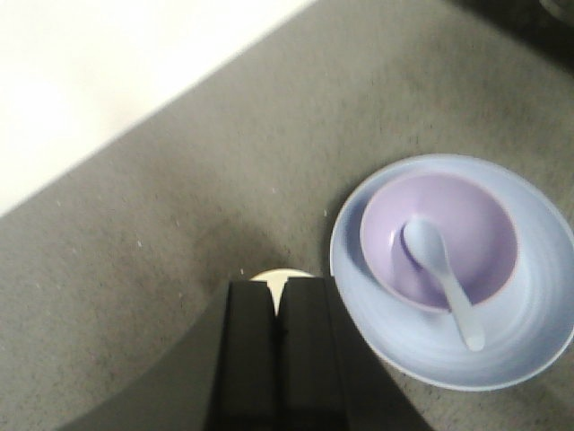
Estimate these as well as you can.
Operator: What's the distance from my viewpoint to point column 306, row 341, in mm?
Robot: 89 millimetres
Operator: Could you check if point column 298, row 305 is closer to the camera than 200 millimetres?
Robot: Yes
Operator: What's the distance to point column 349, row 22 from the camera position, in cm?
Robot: 64.2 centimetres
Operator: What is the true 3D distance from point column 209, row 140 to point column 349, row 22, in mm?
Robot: 270 millimetres
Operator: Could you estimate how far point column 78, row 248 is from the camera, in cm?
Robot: 52.5 centimetres
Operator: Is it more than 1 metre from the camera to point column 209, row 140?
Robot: No
